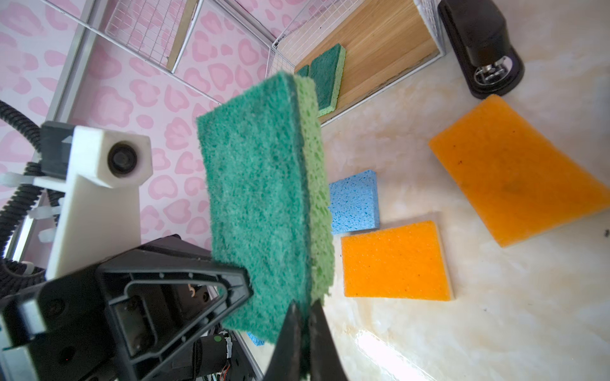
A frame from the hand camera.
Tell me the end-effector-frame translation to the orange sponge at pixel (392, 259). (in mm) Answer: right by 100, down by 80 and forward by 114
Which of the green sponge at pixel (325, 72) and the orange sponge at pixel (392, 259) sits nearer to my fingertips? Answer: orange sponge
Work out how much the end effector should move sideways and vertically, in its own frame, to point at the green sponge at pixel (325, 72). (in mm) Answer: right by 44 and up by 94
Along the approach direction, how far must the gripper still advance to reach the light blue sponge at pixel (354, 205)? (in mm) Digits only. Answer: 191
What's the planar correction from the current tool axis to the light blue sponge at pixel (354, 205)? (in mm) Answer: right by 74 and down by 60
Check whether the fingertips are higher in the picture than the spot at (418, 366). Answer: yes
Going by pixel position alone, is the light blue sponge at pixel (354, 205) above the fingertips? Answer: yes
